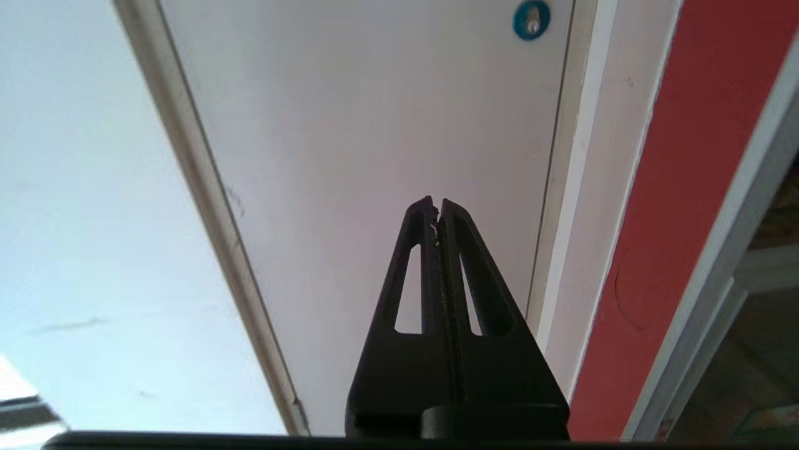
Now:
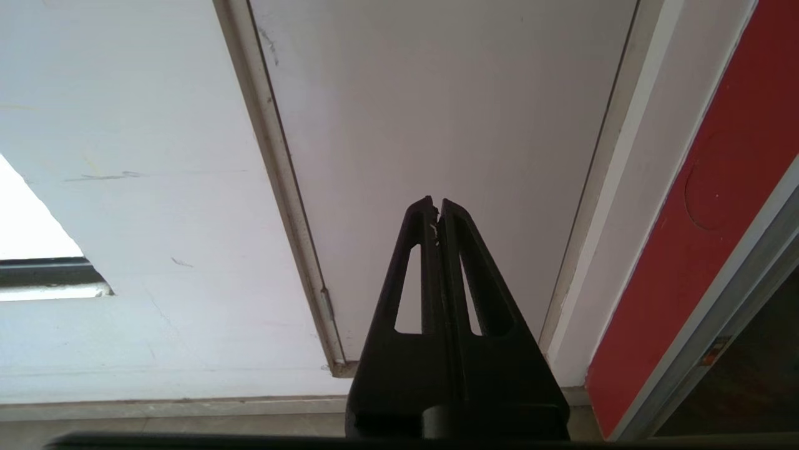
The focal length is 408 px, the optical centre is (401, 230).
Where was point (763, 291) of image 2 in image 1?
[690, 382]
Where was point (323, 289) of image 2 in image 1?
[296, 400]
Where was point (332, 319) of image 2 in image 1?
[306, 427]
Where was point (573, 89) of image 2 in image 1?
[509, 213]
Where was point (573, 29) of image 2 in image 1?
[502, 171]
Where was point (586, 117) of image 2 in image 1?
[523, 234]
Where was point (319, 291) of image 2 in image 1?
[292, 403]
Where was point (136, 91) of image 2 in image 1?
[106, 246]
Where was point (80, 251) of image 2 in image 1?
[34, 390]
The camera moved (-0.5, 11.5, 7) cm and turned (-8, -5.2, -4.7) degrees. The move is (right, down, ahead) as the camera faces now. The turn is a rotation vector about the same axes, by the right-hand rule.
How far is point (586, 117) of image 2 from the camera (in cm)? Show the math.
Match in image 1: (523, 234)
Lens distortion: small
With the camera's turn undone = (523, 234) rotated by (8, 5.2, 4.7) degrees = (567, 188)
Disparity in y = 188 - 117 = 71 px
Pixels from centre = 188 - 230 = -42 px
Depth = (focal length · move down - pixels from centre · move ahead) / disparity = (408 · 11.5 - (-42) · 7) / 71 = (4692 - (-294)) / 71 = 4986 / 71 = 70.2 cm
